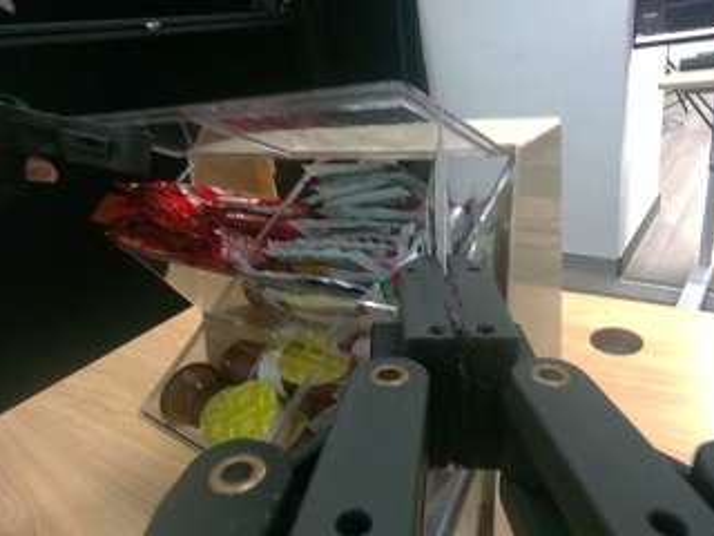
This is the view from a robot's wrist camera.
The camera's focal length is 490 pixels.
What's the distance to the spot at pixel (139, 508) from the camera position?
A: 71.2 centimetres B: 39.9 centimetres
B
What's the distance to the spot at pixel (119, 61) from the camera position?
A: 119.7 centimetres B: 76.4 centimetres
A
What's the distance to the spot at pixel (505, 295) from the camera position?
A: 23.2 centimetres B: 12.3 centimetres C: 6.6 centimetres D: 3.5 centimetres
A
